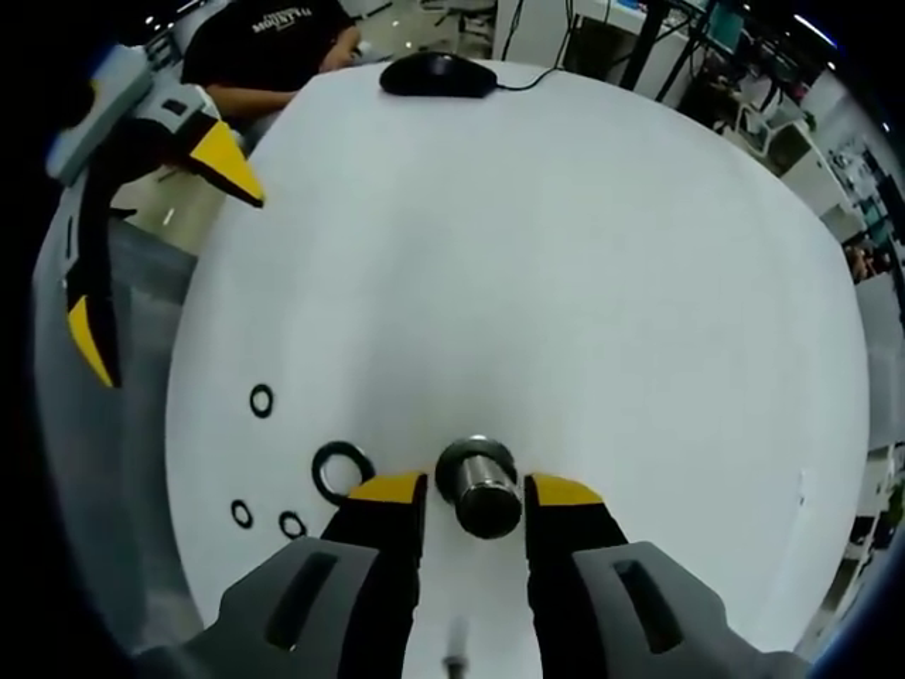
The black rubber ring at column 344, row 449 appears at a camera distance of 13.8 centimeters.
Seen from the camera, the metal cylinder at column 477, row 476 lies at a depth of 8.8 centimeters.
